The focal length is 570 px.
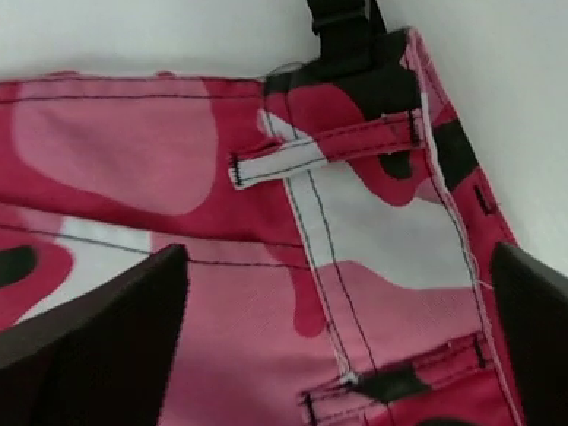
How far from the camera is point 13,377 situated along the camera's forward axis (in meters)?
0.078

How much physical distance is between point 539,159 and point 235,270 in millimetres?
98

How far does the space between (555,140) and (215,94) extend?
10.4 centimetres

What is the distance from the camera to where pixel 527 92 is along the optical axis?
16.5cm

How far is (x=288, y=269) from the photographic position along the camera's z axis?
17.4cm

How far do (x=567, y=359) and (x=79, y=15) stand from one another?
165mm

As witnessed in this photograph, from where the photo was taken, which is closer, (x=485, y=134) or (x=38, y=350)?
(x=38, y=350)

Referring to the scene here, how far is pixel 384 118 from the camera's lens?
6.31 inches

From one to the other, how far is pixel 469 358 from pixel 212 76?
115mm

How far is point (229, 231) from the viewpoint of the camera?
176mm

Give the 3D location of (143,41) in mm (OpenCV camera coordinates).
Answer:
(-43, -53, 179)

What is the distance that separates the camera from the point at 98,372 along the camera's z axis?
0.102 m

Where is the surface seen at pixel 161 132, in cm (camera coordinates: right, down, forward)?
(-3.6, -2.5, 17.5)

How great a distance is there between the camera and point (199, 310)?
0.176 metres

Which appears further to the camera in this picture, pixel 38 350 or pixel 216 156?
pixel 216 156

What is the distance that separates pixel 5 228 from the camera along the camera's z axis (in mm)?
178
